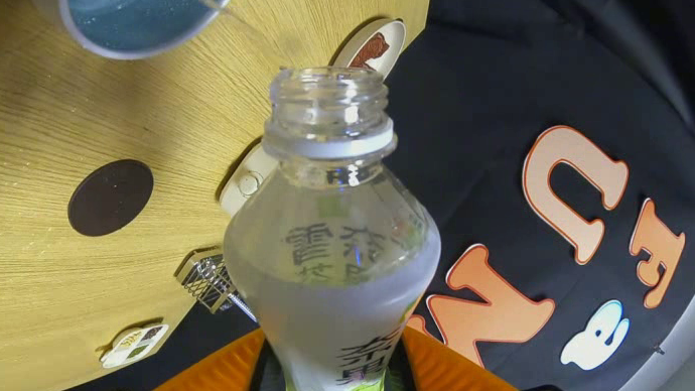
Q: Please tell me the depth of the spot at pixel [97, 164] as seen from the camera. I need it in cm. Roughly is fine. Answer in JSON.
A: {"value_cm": 24}
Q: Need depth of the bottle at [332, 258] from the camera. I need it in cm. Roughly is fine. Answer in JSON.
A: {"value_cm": 8}
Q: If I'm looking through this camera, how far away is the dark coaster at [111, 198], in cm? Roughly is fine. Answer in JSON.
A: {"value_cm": 30}
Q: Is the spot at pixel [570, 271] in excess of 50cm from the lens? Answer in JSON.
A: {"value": true}
